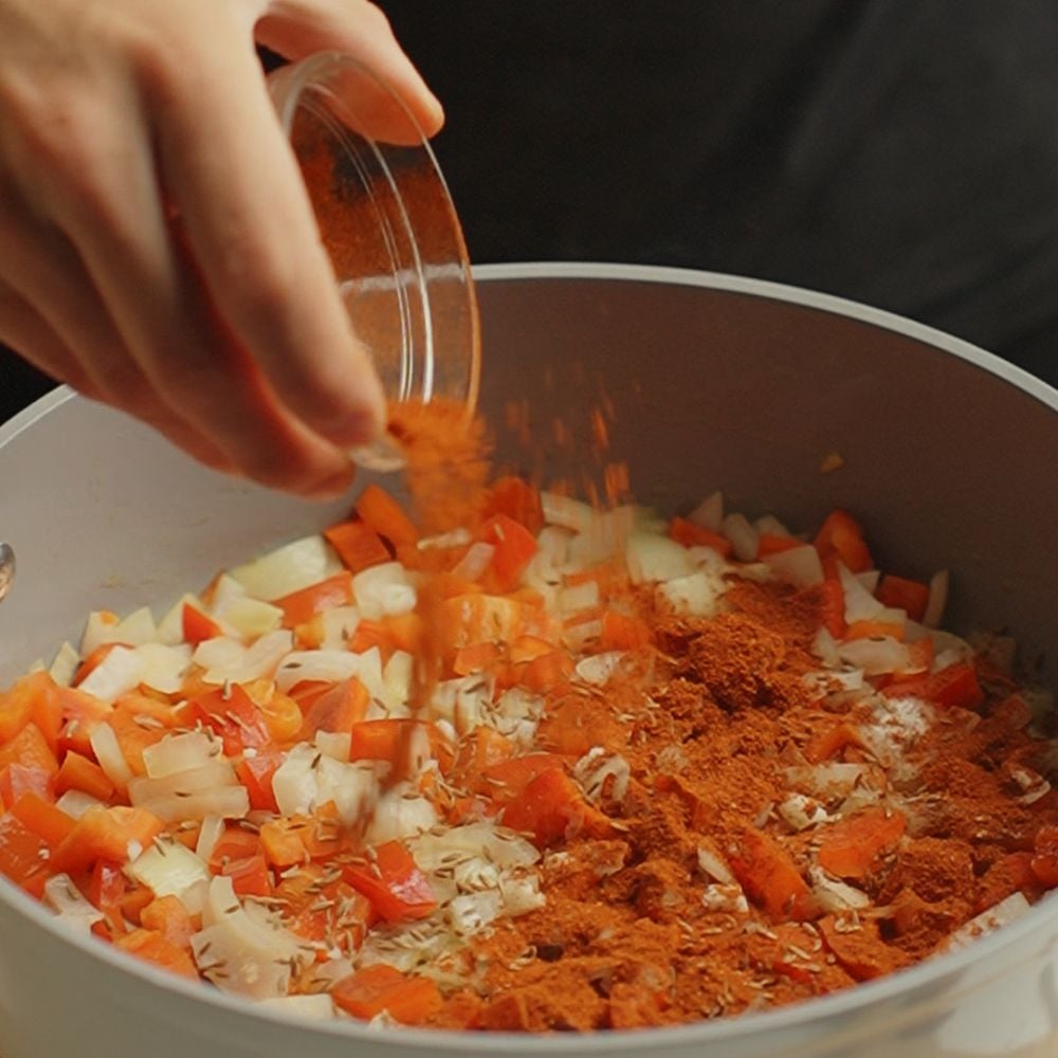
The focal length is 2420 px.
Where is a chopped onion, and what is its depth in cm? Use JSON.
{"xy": [244, 947], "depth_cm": 43.5}
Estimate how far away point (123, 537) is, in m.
0.532
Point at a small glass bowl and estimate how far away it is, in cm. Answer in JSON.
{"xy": [383, 233], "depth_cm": 44.1}
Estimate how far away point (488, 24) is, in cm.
55.9
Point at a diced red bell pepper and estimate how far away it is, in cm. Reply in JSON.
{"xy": [387, 995], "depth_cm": 42.4}
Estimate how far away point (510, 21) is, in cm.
55.9
